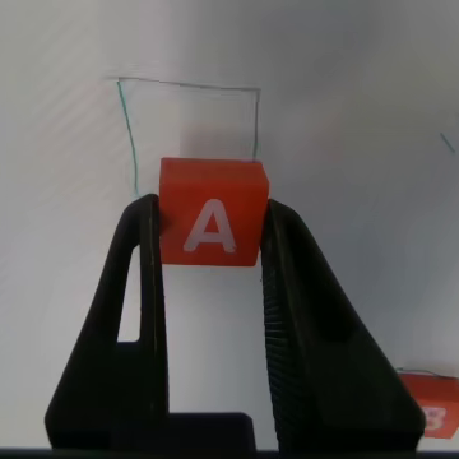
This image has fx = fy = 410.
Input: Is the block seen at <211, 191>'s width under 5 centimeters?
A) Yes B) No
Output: A
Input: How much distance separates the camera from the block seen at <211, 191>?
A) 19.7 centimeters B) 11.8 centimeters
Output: B
